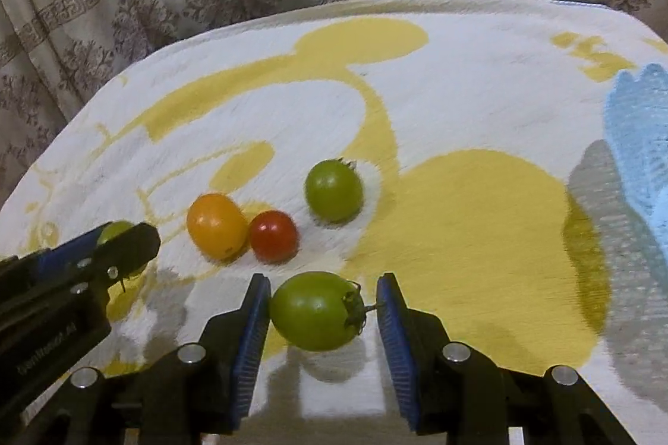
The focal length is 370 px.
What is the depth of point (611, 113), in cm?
13.4
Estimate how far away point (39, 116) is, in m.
0.664
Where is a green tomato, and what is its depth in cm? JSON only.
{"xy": [316, 309], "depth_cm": 10.9}
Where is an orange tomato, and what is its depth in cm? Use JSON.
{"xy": [217, 226], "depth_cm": 20.4}
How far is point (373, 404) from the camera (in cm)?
14.1
